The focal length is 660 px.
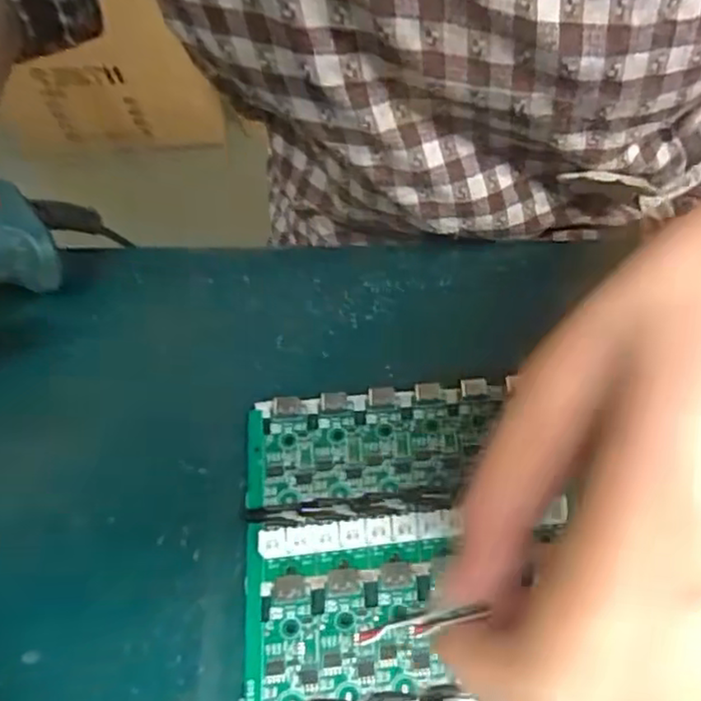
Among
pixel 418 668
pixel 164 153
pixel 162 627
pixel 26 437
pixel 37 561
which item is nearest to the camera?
pixel 418 668

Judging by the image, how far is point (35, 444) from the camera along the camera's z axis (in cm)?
25.2

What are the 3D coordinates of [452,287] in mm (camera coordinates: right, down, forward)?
(41, -23, 259)

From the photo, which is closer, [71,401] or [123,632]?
[123,632]

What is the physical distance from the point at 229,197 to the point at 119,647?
1.373 metres

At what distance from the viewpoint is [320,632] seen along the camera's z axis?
0.630 feet

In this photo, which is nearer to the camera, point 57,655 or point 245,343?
point 57,655

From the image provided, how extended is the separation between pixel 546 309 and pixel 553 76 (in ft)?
0.240

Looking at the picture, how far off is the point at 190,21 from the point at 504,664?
21.3cm

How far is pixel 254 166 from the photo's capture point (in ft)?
4.989

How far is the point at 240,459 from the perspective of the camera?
0.766 ft

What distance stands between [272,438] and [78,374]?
76mm

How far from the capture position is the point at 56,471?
0.244 m

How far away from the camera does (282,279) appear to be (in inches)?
10.88

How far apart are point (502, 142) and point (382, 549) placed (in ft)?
0.509

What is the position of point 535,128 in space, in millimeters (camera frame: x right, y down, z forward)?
(64, -73, 231)

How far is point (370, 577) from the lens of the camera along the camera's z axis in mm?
200

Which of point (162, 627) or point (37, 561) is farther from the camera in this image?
point (37, 561)

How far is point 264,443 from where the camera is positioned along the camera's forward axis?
0.233m

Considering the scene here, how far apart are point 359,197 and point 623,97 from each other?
4.36 inches

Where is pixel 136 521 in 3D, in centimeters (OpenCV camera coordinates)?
(-6.7, 5.7, 22.8)

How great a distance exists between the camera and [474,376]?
233mm

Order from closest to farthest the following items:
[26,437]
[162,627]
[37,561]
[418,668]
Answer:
[418,668]
[162,627]
[37,561]
[26,437]
